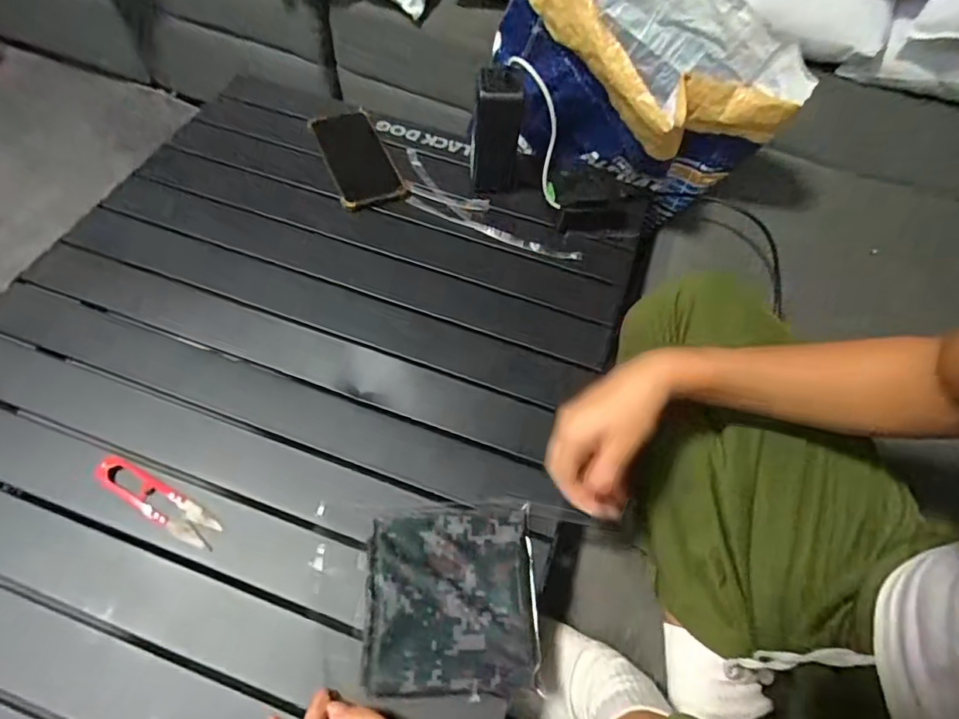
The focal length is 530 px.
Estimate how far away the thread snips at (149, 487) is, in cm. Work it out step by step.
Opposite edges: (95, 467), (213, 548)
Real span ≈ 11.8 cm
Span in the image = √((213 − 95)² + (548 − 467)²) = 143 px
Depth = focal length × real span ÷ span in the image = 530 × 11.8 ÷ 143 = 43.7 cm
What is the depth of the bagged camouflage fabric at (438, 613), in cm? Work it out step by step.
Opposite edges: (449, 504), (449, 695)
Real span ≈ 14.9 cm
Span in the image = 695 − 504 = 191 px
Depth = focal length × real span ÷ span in the image = 530 × 14.9 ÷ 191 = 41.3 cm
